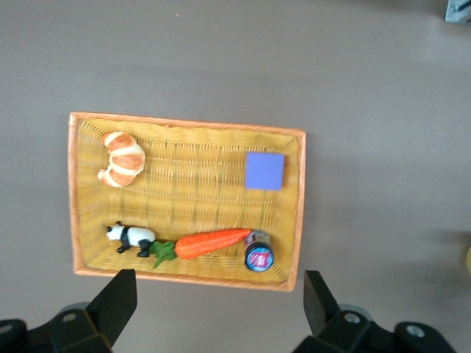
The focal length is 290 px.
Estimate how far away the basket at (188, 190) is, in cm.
49.6
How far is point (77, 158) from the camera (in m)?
0.49
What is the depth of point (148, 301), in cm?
58.0
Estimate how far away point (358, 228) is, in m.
0.56
